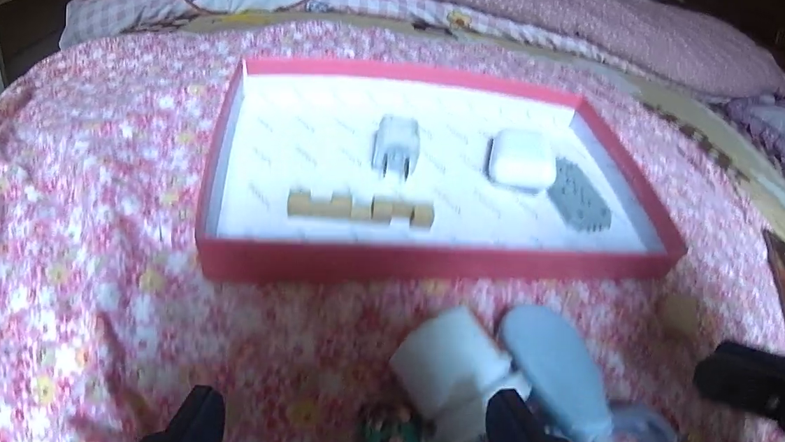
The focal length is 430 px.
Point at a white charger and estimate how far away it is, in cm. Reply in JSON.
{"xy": [395, 145], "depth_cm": 23.3}
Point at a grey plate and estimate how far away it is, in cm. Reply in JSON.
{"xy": [578, 202], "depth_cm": 25.1}
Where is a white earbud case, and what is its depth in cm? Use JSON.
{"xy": [518, 159], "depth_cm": 24.2}
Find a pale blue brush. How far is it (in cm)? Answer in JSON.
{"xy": [563, 373], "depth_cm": 16.1}
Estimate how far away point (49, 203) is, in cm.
21.0
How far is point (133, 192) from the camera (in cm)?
20.8
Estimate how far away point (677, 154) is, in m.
0.401
